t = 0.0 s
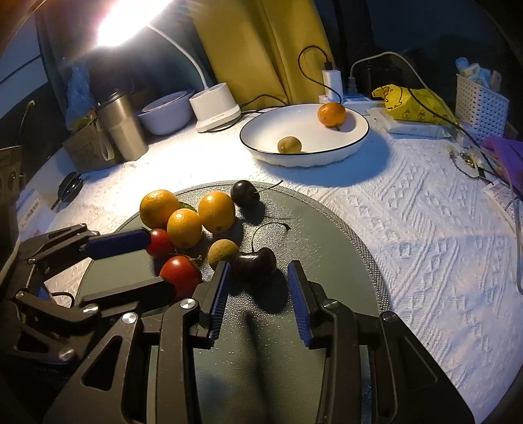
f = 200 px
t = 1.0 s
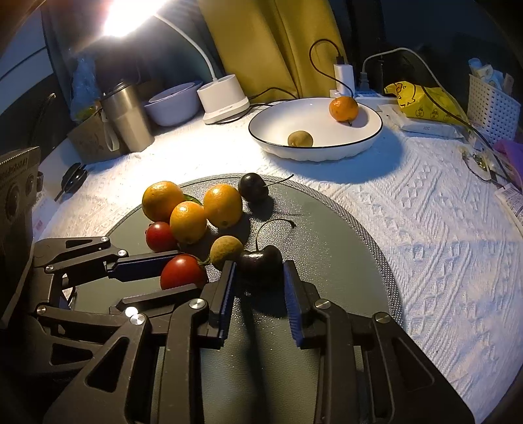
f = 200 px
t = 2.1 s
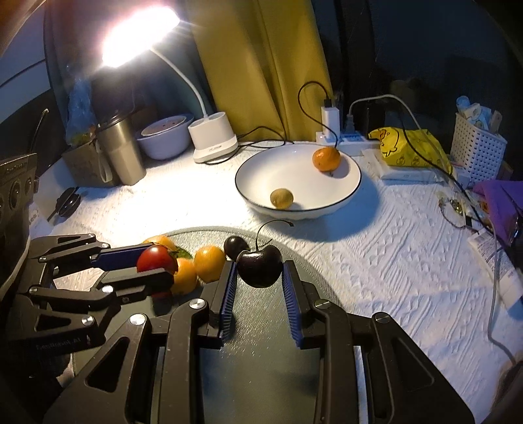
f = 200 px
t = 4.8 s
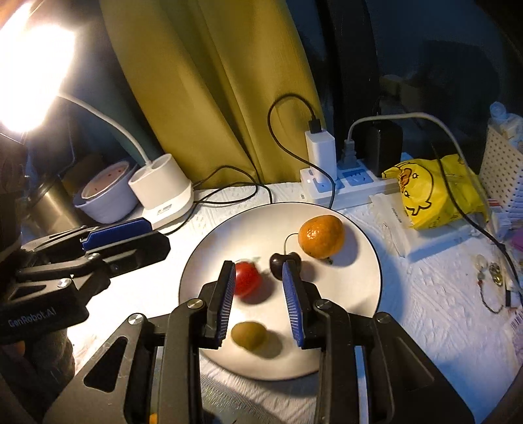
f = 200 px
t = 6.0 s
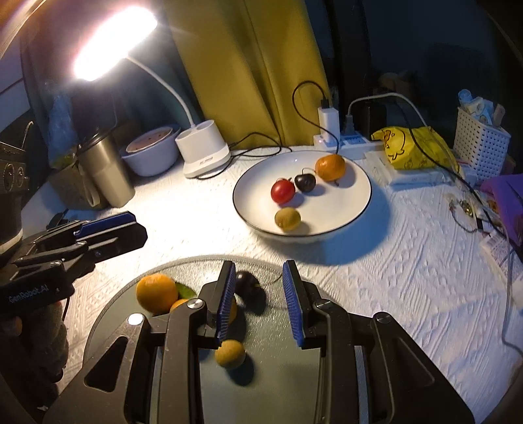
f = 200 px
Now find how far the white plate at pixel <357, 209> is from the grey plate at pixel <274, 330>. 15.3 cm
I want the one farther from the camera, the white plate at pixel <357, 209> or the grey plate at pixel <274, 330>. the white plate
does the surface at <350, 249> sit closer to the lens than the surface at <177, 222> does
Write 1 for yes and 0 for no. 1
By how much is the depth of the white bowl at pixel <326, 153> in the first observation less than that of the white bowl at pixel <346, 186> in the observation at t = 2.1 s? 7.2 cm
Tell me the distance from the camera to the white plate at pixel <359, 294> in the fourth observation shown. 14.0 cm
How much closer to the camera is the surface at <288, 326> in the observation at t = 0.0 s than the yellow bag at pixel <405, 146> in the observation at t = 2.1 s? 11.7 cm
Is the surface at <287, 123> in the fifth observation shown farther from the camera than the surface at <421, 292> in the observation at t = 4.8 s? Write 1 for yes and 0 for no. 1
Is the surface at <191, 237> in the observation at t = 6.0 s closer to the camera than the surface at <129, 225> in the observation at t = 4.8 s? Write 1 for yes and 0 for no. 0
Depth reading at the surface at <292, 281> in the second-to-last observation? 9.7 cm
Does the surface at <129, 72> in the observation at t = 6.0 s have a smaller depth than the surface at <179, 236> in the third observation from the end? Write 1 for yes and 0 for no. 0
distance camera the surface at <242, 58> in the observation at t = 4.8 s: 18.0 cm
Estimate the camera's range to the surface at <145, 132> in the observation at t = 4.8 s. 28.1 cm
